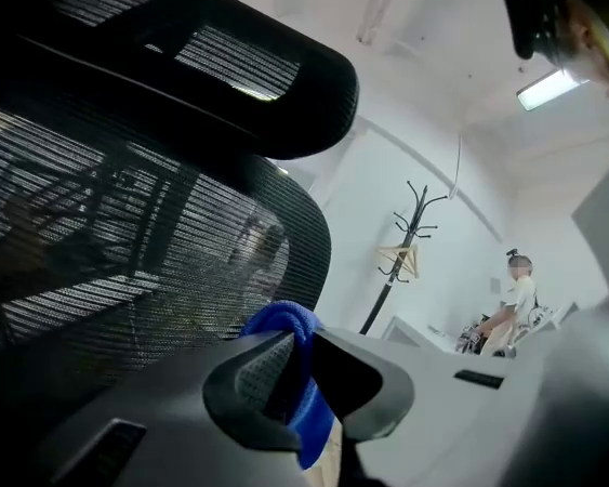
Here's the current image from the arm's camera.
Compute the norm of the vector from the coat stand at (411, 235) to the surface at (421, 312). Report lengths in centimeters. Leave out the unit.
83.4
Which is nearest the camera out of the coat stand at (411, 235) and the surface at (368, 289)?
coat stand at (411, 235)
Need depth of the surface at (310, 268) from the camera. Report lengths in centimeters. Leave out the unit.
17.2
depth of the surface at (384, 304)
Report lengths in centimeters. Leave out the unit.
124.7
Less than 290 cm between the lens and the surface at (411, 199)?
Yep.
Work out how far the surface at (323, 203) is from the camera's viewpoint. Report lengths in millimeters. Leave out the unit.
1231
